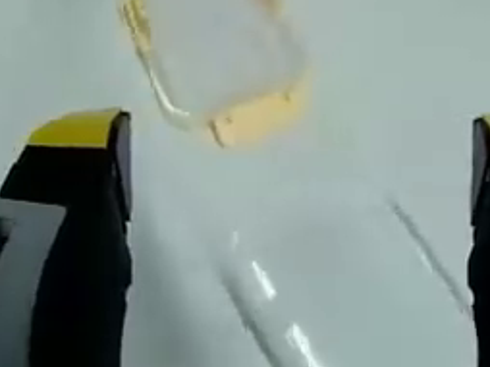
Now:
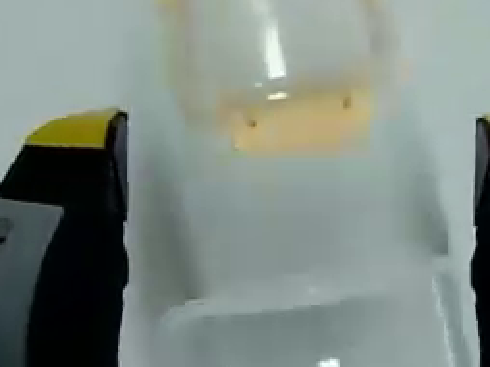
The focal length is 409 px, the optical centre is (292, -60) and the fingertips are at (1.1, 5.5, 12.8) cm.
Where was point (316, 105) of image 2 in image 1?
[263, 101]
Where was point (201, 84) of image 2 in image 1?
[177, 103]
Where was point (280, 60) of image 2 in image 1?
[230, 79]
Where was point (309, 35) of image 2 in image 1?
[247, 61]
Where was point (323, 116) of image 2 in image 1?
[269, 109]
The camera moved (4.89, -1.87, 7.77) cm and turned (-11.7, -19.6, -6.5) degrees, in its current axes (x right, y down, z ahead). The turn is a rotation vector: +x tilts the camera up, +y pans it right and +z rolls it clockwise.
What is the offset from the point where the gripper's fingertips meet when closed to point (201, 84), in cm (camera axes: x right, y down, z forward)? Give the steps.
Same point in image 1: (177, 103)
Lens distortion: large, but it mostly cancels out here
Corrected for the turn = (177, 103) rotated by (11.7, 19.6, 6.5) degrees = (311, 2)
Parallax in x = 311 - 201 = 110 px
Pixels from centre = 311 - 292 = 19 px
Depth = (focal length * move right - pixels from centre * move ahead) / parallax = (409 * 4.89 - 19 * 7.77) / 110 = (2000.01 - 147.63) / 110 = 1852.38 / 110 = 16.8 cm
Right of the camera ~ -4.0 cm
Down from the camera ~ 6.3 cm
From the fingertips = (right, down, depth) - fingertips = (-4.0, 6.3, 16.8) - (1.1, 5.5, 12.8) = (-5.1, 0.8, 4.0) cm
If I closed now, would that point be between the fingertips? no
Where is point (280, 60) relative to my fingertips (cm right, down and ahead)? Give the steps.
Same point in image 1: (230, 79)
Lens distortion: small
Corrected for the turn = (230, 79) rotated by (11.7, 19.6, 6.5) degrees = (361, -9)
Parallax in x = 361 - 280 = 81 px
Pixels from centre = 361 - 292 = 69 px
Depth = (focal length * move right - pixels from centre * move ahead) / parallax = (409 * 4.89 - 69 * 7.77) / 81 = (2000.01 - 536.13) / 81 = 1463.88 / 81 = 18.1 cm
Right of the camera = (x - centre x) * depth / focal length = (280 - 292) * 18.1 / 409 = -0.5 cm
Down from the camera = (y - centre y) * depth / focal length = (60 - (-60)) * 18.1 / 409 = 5.3 cm
From the fingertips = (right, down, depth) - fingertips = (-0.5, 5.3, 18.1) - (1.1, 5.5, 12.8) = (-1.6, -0.2, 5.3) cm
If I closed now, would that point be between the fingertips? no
